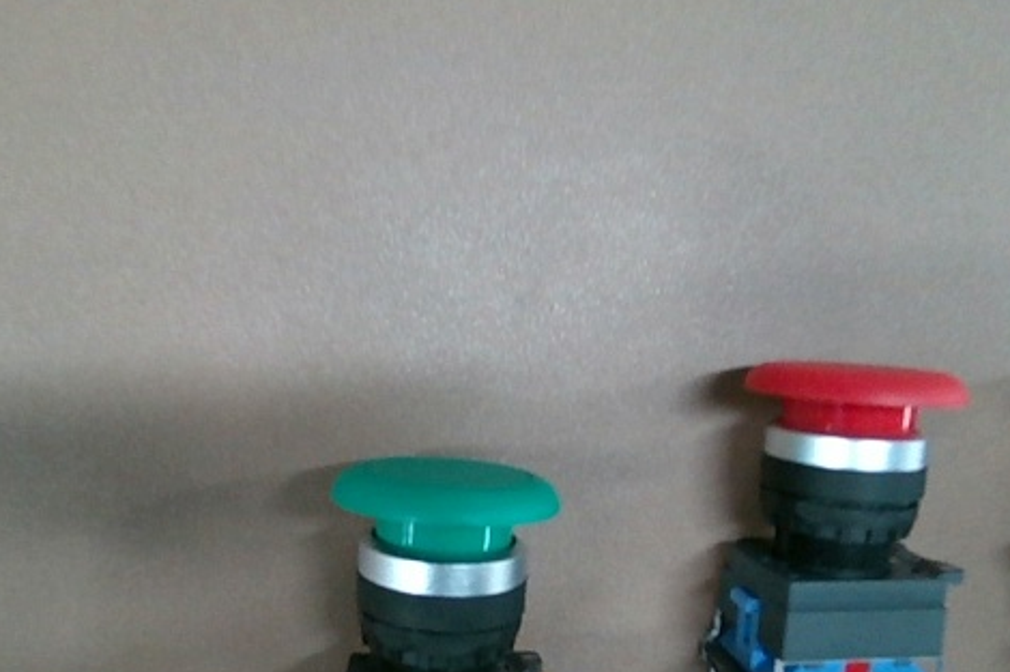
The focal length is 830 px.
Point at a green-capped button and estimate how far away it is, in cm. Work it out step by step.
Pixel: (439, 509)
Edge pixels: (347, 509), (557, 509)
Span in pixels = 557 − 347 = 210 px
Actual span ≈ 3.3 cm
Depth = focal length × actual span ÷ span in pixels = 830 × 3.3 ÷ 210 = 13.0 cm
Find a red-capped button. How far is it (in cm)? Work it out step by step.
Pixel: (862, 402)
Edge pixels: (773, 396), (962, 406)
Span in pixels = √((962 − 773)² + (406 − 396)²) = 189 px
Actual span ≈ 3.1 cm
Depth = focal length × actual span ÷ span in pixels = 830 × 3.1 ÷ 189 = 13.6 cm
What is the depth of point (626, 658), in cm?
17.2
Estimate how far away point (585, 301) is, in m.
0.161
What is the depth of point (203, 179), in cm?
14.8
